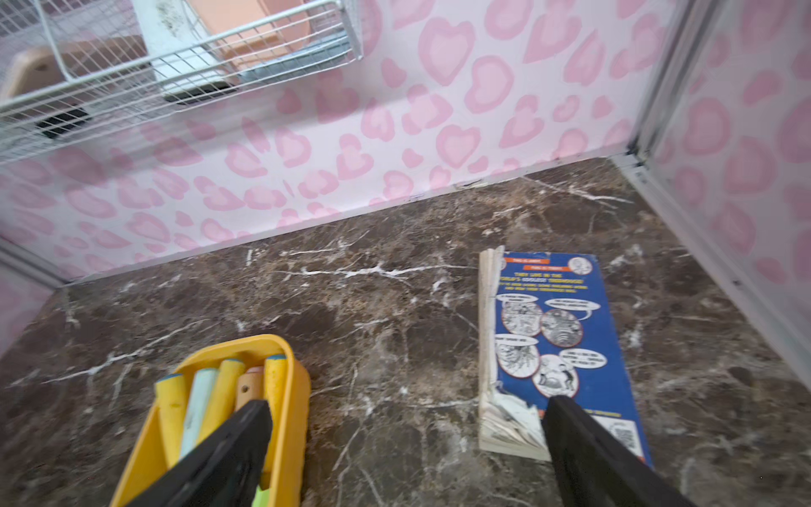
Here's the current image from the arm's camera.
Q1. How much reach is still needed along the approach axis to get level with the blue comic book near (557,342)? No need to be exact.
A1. Approximately 15 centimetres.

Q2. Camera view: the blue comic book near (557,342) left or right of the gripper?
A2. Right!

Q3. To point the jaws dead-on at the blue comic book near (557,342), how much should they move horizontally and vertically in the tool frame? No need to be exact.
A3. Right: 15 centimetres, then down: 11 centimetres.

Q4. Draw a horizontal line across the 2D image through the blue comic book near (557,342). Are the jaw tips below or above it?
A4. Below.

